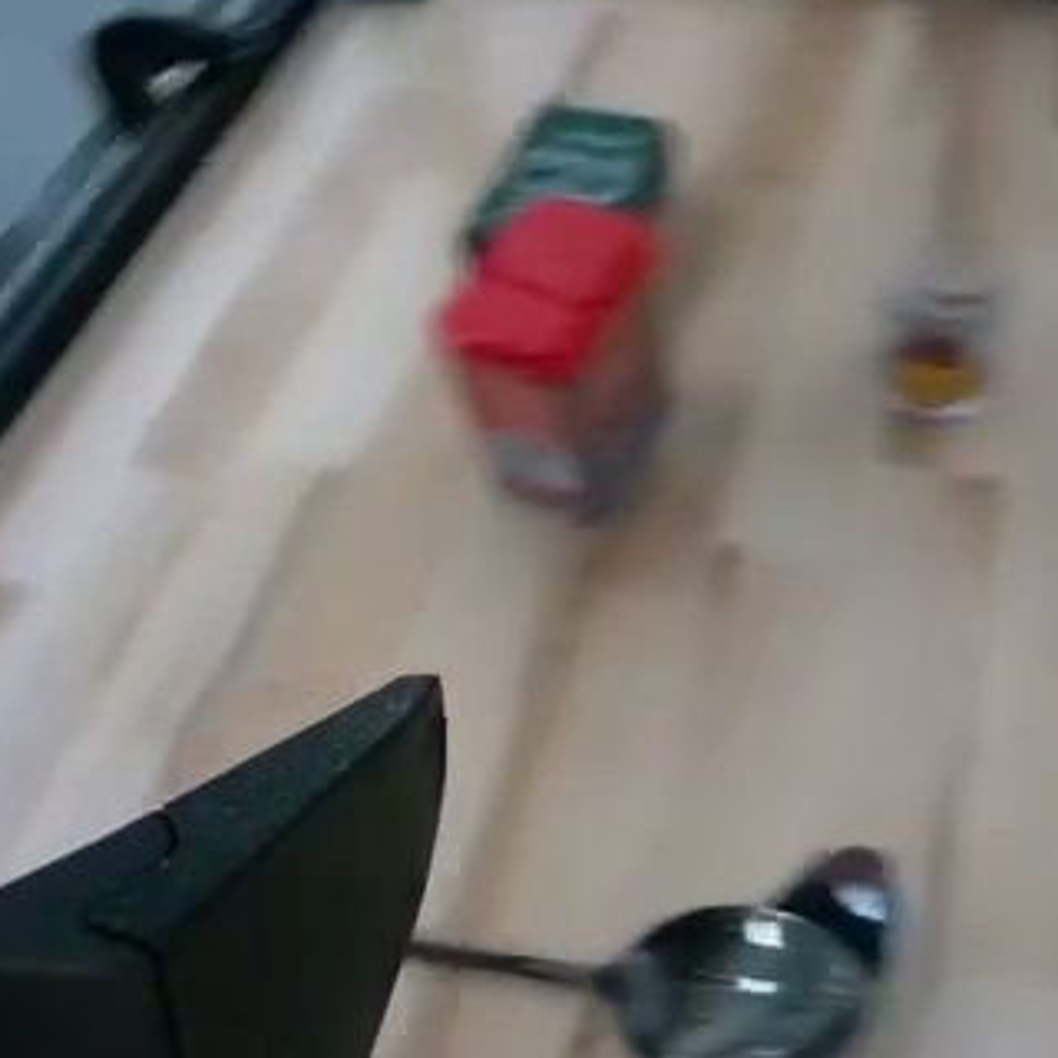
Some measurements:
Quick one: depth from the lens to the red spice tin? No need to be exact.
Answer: 30 cm.
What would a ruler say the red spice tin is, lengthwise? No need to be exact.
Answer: 10 cm.
